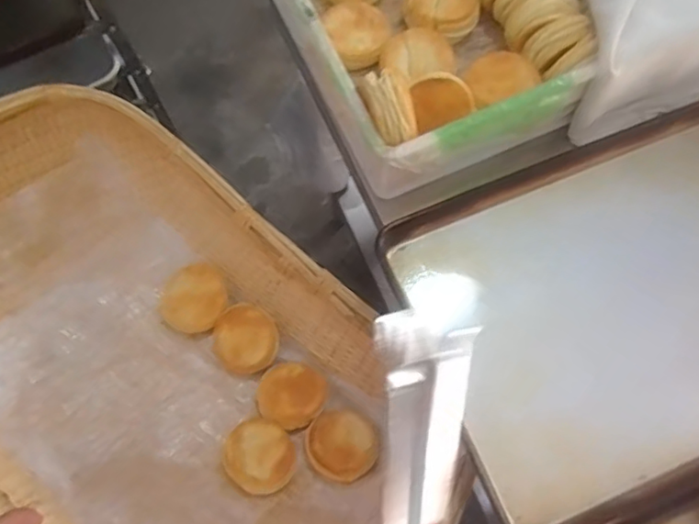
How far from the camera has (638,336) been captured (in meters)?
0.692

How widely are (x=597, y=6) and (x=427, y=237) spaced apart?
36.0 centimetres

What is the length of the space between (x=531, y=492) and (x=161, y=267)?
625mm

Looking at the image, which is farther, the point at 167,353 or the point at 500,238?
the point at 167,353

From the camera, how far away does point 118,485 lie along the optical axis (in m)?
0.803

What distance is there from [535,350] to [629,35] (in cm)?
39.0

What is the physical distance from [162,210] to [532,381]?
0.608m

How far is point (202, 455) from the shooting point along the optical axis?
85.7 centimetres

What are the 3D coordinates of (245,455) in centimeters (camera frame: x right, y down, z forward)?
(-14.3, 26.7, 81.8)

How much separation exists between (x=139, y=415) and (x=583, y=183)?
0.696 meters

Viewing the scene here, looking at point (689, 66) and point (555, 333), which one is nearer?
point (555, 333)

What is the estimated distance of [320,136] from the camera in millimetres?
1143

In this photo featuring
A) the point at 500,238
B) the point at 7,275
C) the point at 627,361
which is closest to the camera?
the point at 627,361

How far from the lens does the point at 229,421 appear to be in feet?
2.927

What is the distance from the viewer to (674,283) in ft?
2.312

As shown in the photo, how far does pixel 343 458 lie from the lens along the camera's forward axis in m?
0.834

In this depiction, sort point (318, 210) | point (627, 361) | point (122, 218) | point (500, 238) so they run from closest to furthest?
point (627, 361)
point (500, 238)
point (122, 218)
point (318, 210)

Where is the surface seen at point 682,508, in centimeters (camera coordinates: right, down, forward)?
(35.4, 26.3, 63.1)

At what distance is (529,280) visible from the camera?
73.9 cm

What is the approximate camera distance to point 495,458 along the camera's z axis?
67.6cm

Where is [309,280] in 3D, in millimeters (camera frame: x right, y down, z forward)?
(-57, 26, 845)

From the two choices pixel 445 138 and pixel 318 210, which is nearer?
pixel 445 138

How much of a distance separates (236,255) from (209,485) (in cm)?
33.4
